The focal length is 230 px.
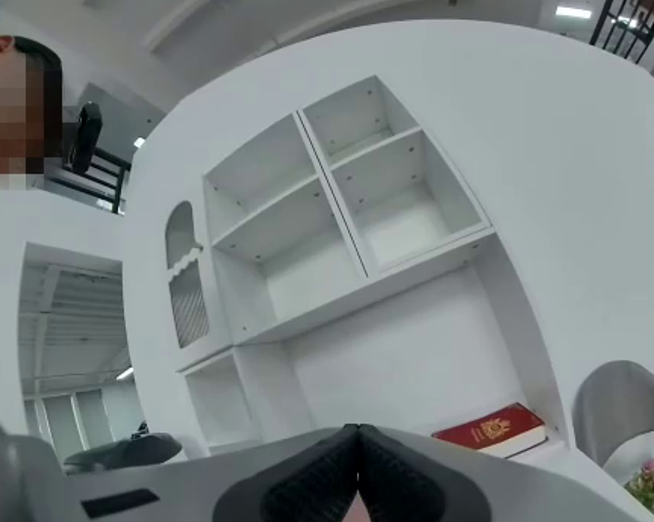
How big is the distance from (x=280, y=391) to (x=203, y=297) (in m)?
0.371

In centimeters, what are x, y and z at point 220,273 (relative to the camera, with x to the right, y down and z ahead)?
(-32.5, 2.8, 67.8)

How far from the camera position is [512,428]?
323mm

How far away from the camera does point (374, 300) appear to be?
26.16 inches

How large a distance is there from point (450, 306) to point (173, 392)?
135.9cm

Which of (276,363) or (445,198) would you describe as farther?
(276,363)

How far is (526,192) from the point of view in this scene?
1.990 ft

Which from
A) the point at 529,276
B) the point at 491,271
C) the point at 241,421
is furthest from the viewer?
the point at 241,421

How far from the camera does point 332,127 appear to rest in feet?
2.673

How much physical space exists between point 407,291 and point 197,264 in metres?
0.669

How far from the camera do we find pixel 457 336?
1.882 ft

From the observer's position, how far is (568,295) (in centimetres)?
46.7

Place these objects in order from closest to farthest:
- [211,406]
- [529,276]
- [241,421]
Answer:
[529,276] < [211,406] < [241,421]

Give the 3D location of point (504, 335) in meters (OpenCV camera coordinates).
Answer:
(0.499, 0.188, 0.497)

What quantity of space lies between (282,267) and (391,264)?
0.506 meters

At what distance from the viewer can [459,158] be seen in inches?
28.75

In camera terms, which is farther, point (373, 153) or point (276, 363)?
point (276, 363)

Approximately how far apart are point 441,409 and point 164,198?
1.914m

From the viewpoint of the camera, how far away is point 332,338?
2.380ft

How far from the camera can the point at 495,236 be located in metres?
0.407

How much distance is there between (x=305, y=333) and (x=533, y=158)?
1055 mm

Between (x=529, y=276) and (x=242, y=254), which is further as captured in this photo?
(x=242, y=254)

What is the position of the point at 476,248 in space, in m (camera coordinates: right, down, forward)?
(0.347, -0.042, 0.475)
